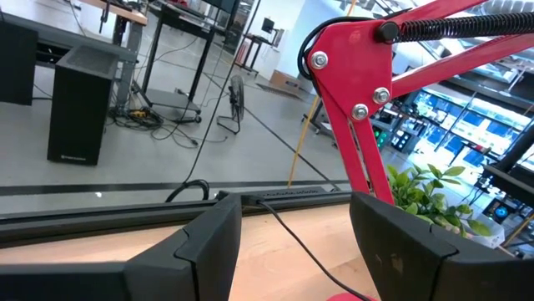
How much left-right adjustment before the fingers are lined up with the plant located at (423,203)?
8.2 inches right
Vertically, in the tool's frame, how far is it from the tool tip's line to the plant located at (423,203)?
5.6 inches down
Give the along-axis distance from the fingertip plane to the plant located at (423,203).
9.5 inches
